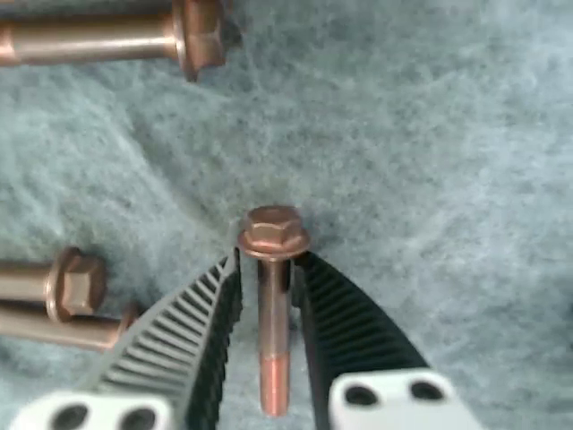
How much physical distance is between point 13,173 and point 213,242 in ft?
0.197

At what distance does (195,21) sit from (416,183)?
0.238 ft

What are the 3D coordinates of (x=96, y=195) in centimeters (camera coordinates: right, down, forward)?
(-5.3, -0.5, 11.9)

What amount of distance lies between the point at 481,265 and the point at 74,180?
0.125 m

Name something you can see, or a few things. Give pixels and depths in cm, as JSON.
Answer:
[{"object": "copper bolt", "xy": [273, 305], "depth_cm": 11.8}]

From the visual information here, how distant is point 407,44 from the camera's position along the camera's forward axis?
10.2 centimetres

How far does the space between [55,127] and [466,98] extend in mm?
111

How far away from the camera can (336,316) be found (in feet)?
0.320

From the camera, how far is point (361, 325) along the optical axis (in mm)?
94

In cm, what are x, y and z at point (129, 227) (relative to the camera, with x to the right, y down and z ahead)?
(-4.5, 0.4, 12.3)

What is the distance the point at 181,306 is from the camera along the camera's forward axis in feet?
0.332

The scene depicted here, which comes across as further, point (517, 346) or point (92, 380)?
point (517, 346)

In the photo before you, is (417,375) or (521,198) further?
(521,198)

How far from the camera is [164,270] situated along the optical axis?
0.129 meters

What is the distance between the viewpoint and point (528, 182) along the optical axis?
11.6 centimetres

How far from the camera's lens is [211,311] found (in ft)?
0.325

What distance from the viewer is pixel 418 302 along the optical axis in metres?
0.134
